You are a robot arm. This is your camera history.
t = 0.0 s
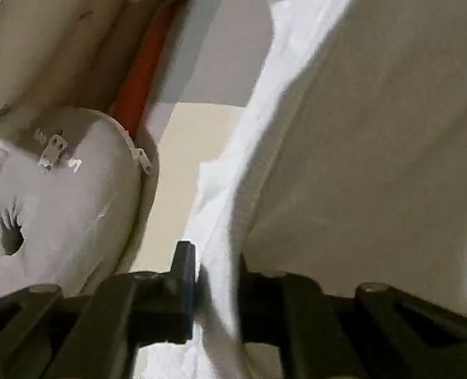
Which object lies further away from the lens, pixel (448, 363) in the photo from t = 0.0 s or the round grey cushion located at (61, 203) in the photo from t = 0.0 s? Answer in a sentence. Between the round grey cushion located at (61, 203) in the photo from t = 0.0 s and pixel (448, 363) in the photo from t = 0.0 s, the one that lies farther from the camera is the round grey cushion located at (61, 203) in the photo from t = 0.0 s.
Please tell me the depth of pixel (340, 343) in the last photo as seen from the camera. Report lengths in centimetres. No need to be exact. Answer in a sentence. The camera sees pixel (340, 343) in the last photo at a depth of 8 centimeters.
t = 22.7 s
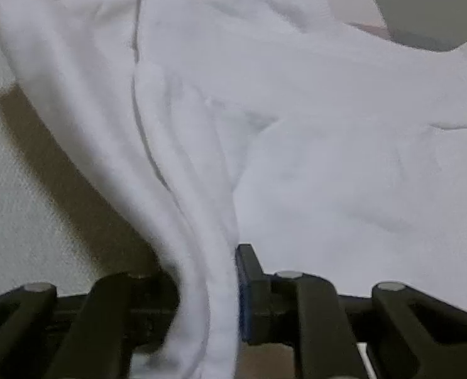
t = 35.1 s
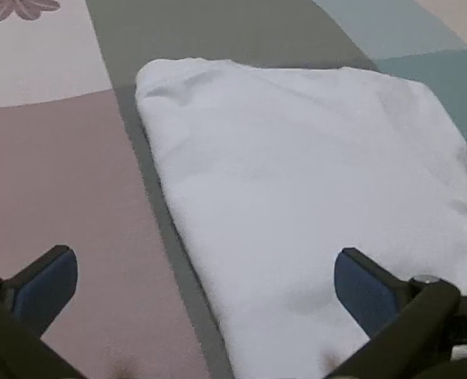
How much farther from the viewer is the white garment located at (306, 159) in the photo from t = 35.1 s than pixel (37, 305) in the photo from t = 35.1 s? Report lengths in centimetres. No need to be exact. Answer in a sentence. Along the depth axis, the white garment located at (306, 159) in the photo from t = 35.1 s lies beyond pixel (37, 305) in the photo from t = 35.1 s by 17 centimeters.
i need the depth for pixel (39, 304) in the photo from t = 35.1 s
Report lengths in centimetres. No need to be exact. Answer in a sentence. Relative to the camera, pixel (39, 304) in the photo from t = 35.1 s sits at a depth of 11 centimeters.
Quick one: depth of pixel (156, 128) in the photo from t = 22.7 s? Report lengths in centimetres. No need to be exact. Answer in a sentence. Pixel (156, 128) in the photo from t = 22.7 s sits 14 centimeters from the camera.
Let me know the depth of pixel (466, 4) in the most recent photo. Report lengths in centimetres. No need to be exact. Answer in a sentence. Along the camera's viewing axis, pixel (466, 4) in the most recent photo is 59 centimeters out.
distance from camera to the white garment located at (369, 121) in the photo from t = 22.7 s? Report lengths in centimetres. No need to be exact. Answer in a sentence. In camera coordinates, the white garment located at (369, 121) in the photo from t = 22.7 s has a depth of 22 centimeters.
